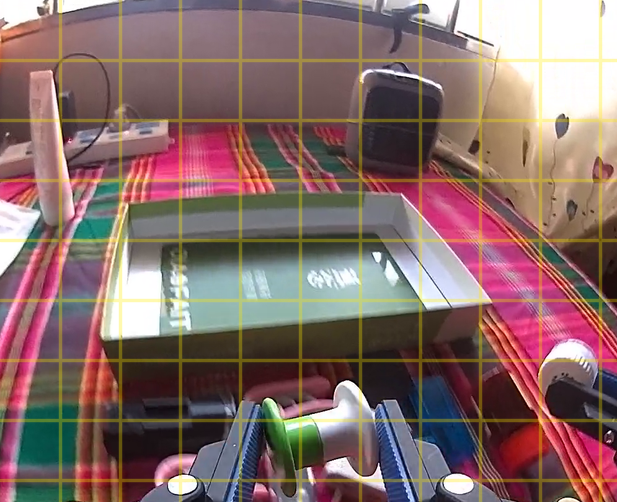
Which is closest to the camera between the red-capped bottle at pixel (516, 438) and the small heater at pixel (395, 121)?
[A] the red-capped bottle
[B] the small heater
A
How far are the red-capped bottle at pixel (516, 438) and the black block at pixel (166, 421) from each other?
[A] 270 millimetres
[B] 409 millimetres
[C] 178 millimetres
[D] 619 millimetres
C
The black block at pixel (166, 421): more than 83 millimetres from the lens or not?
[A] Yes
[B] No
A
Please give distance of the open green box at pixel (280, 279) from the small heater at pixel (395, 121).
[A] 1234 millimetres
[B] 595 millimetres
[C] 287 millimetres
C
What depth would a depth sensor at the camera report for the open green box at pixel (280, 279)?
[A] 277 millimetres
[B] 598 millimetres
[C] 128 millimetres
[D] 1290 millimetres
A
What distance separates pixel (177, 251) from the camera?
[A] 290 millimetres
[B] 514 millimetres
A
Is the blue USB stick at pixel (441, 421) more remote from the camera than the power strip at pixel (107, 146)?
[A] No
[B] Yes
A
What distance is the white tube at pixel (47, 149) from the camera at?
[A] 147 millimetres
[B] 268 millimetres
B
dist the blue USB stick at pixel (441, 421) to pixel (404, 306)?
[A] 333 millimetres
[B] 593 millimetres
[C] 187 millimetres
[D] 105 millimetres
D
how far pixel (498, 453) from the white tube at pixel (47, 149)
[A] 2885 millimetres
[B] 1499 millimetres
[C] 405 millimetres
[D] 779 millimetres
C
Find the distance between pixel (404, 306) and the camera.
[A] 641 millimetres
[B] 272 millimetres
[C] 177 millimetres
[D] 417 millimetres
B
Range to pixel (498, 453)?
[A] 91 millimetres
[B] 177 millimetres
B
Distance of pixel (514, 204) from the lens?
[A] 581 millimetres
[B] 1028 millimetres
A
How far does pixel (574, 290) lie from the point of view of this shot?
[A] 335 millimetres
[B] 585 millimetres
A
